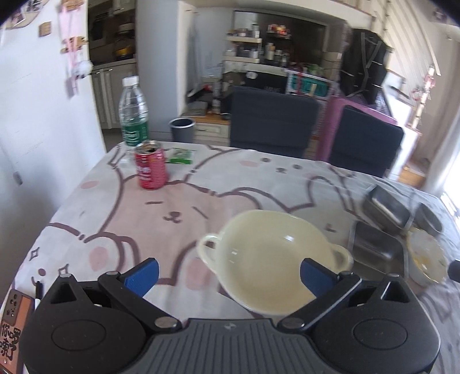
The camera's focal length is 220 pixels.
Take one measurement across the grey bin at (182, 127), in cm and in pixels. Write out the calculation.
Physical span ≈ 22.2 cm
Edge pixels: (170, 128), (194, 130)
Apparent span = sqrt((194 - 170)^2 + (130 - 128)^2) = 24 px
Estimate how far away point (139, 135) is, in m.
0.45
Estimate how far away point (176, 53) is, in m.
1.53
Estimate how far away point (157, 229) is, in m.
0.38
